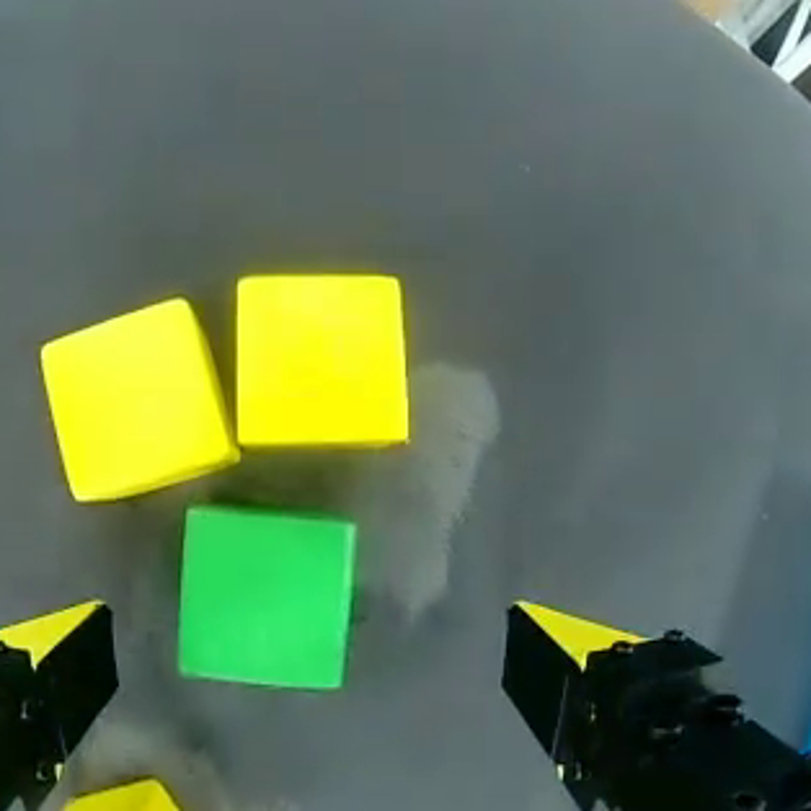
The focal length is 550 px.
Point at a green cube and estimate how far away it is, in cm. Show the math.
Position in the image: (267, 595)
Endpoints: (178, 591), (351, 606)
Size in the image = √((351 − 178)² + (606 − 591)²) = 174 px
Actual size ≈ 2.8 cm
Distance from the camera = focal length × actual size ÷ size in the image = 550 × 2.8 ÷ 174 = 8.9 cm
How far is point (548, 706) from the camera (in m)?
0.082
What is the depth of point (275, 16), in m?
0.128
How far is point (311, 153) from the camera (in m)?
0.123
